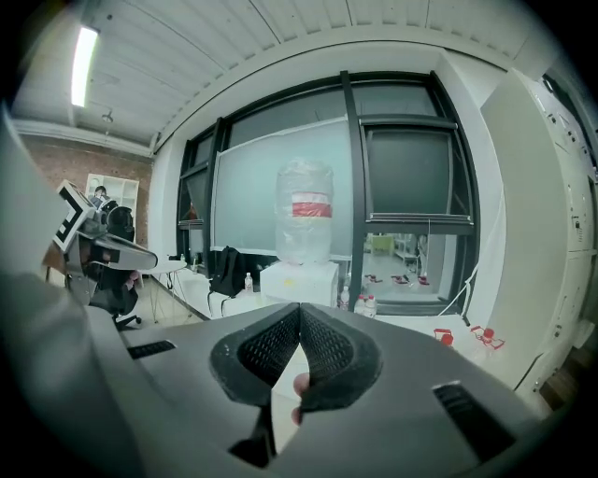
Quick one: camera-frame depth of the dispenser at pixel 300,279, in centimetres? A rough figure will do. About 50 centimetres.
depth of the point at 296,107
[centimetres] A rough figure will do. About 122 centimetres.
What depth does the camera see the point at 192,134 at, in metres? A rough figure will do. About 1.74 metres.
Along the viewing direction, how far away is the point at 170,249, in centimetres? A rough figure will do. About 178 centimetres.
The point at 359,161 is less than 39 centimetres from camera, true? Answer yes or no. No.
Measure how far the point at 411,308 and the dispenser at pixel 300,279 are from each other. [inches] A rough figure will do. About 39 inches.
